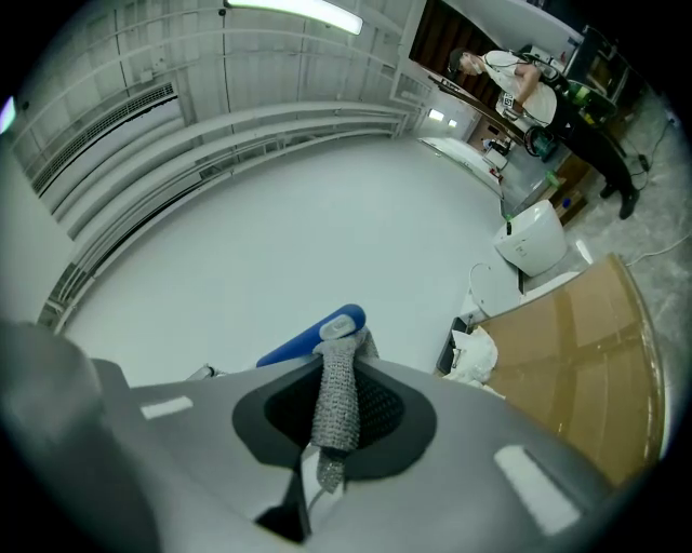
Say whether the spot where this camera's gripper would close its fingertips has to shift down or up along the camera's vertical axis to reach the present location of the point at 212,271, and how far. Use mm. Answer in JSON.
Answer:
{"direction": "up", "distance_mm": 57}

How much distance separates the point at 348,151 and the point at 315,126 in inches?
18.19

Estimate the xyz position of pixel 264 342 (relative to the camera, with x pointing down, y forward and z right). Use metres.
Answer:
(0.294, 0.613, -0.330)

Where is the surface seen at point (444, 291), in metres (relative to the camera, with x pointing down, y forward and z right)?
(0.110, 0.873, 0.597)

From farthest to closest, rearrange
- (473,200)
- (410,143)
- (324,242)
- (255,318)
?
(410,143)
(473,200)
(324,242)
(255,318)

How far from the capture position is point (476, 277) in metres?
0.699

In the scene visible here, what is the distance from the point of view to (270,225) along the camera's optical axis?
36.12 inches

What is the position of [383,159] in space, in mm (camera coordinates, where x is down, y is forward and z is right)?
(-1313, 1648, 458)

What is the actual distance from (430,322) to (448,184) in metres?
1.817

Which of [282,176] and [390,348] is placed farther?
[282,176]

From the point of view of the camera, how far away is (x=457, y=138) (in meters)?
3.735

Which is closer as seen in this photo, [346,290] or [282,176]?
[346,290]

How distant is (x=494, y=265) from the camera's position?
1086mm

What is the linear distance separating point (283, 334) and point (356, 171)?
1.466 meters

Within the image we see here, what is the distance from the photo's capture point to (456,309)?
0.822m

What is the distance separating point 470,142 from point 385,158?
5884 mm

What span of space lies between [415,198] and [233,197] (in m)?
1.492

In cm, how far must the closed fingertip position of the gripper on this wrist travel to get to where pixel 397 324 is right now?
71.0

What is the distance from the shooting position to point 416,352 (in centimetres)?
68.0

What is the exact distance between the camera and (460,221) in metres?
1.280

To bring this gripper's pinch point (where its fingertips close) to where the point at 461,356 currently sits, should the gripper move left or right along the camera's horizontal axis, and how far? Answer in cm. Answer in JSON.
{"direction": "right", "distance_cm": 45.7}

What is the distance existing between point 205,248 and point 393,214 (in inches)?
49.02

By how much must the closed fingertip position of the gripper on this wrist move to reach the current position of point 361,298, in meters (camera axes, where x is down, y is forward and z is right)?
(0.073, 0.672, 0.093)

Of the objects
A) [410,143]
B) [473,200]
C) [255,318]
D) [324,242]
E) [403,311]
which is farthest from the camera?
[410,143]

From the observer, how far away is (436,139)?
277.9 cm

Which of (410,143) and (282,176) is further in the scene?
(410,143)

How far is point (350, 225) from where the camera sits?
1.012 meters
